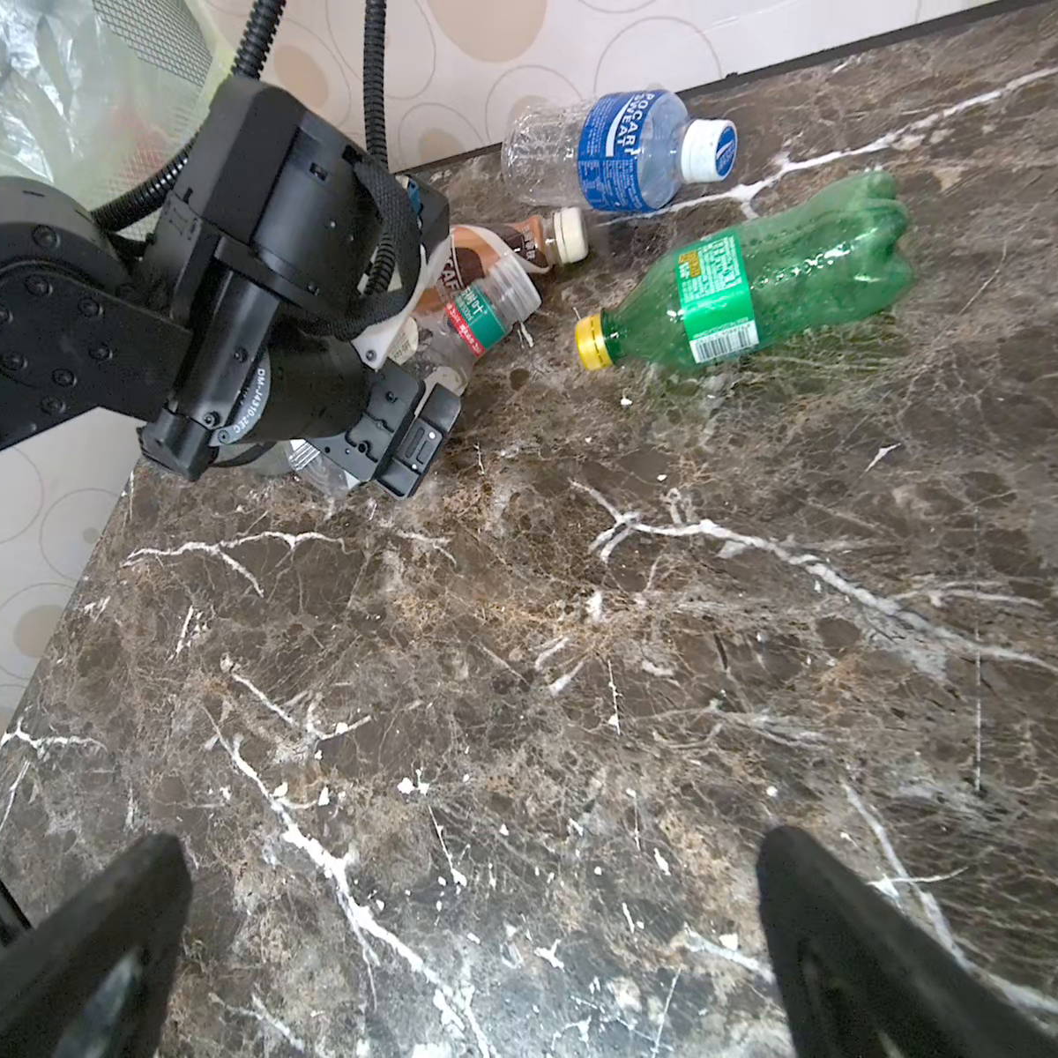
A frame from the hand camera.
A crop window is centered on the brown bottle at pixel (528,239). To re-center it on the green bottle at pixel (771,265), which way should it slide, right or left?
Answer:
right
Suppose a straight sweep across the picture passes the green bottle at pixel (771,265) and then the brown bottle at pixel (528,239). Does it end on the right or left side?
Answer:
left
